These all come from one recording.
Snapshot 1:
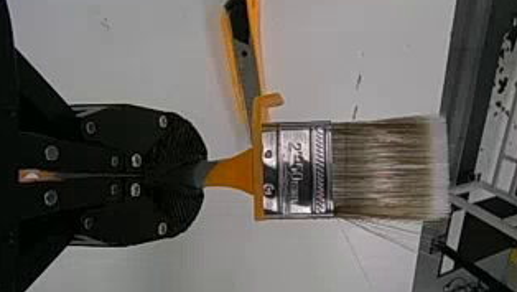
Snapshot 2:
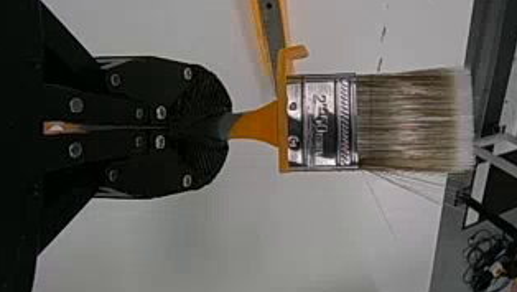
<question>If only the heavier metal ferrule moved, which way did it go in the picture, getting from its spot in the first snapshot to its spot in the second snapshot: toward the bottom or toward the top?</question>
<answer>toward the top</answer>
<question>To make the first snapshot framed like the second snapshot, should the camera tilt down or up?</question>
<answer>down</answer>
